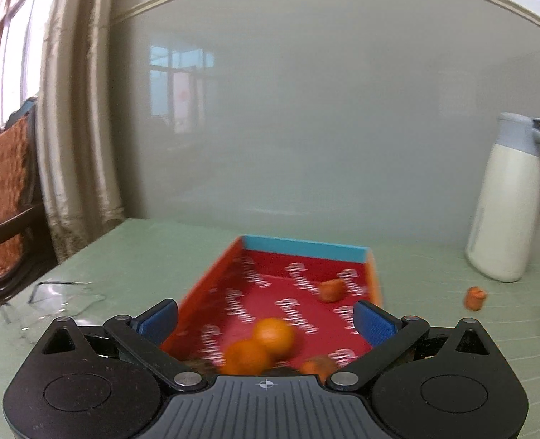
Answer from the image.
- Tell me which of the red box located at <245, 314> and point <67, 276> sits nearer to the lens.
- The red box located at <245, 314>.
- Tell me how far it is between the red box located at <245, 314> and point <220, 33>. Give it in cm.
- 50.0 cm.
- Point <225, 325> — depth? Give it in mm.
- 264 mm.
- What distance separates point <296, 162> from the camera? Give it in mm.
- 480 mm.
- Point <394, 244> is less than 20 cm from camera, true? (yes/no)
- No.
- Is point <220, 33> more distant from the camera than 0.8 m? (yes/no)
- No.
